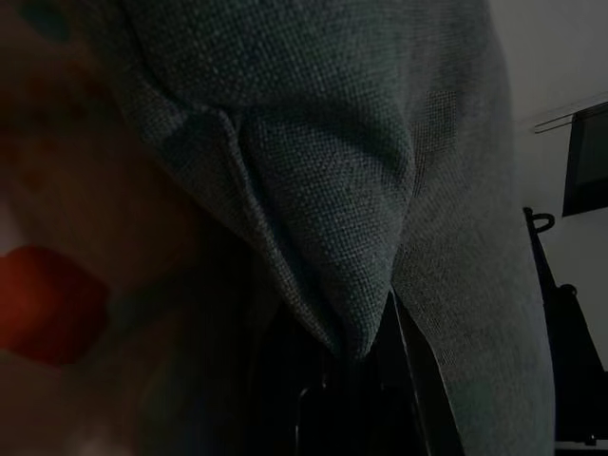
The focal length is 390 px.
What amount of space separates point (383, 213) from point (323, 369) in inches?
1.14

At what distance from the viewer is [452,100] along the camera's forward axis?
104mm

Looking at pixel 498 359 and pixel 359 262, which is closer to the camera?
pixel 359 262

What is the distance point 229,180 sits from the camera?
0.061 m

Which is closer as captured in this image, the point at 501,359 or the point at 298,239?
the point at 298,239

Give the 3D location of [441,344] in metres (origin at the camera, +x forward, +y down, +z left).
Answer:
(0.106, 0.032, -0.037)

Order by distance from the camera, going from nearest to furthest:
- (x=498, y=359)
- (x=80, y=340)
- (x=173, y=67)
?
(x=173, y=67), (x=80, y=340), (x=498, y=359)

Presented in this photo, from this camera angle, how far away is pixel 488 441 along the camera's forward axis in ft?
0.355

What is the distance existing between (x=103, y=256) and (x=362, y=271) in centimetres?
6.3

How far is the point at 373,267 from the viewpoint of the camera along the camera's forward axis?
2.60 inches

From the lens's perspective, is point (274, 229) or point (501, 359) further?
point (501, 359)

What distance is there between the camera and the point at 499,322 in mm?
112

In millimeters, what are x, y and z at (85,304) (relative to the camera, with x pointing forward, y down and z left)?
(87, 18, 50)

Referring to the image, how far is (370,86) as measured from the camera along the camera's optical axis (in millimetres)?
60

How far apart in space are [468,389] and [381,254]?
66 mm

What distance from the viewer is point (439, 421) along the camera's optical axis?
0.065 meters

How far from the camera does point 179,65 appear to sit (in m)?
0.053

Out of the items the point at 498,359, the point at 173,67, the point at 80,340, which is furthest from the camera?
the point at 498,359

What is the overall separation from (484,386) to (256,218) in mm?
89

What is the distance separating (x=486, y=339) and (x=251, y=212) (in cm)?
8.5

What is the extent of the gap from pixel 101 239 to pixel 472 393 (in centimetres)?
10.6

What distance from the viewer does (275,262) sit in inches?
2.48

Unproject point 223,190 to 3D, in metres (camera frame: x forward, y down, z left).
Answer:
(0.062, -0.006, 0.013)
